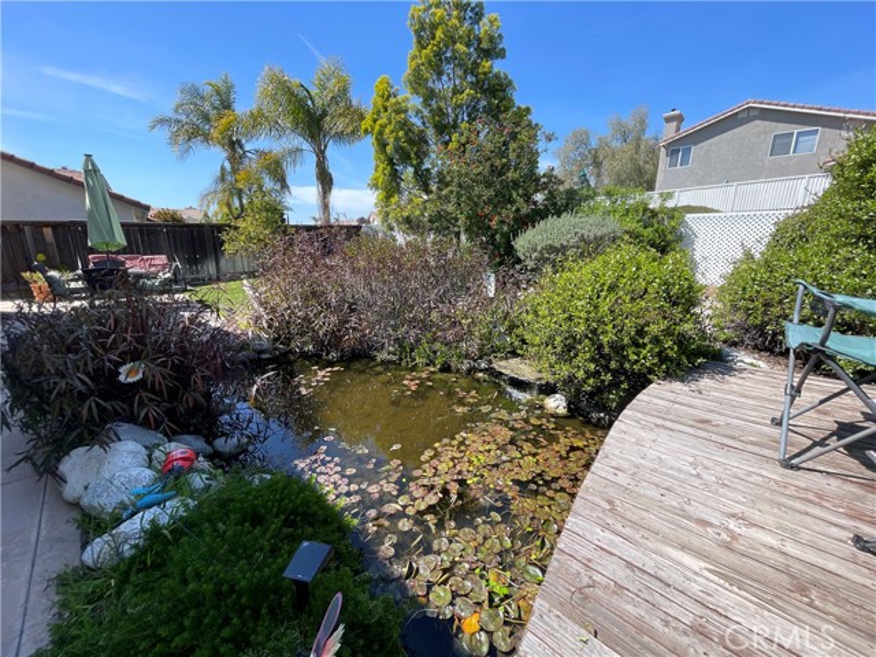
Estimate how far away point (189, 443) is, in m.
2.743
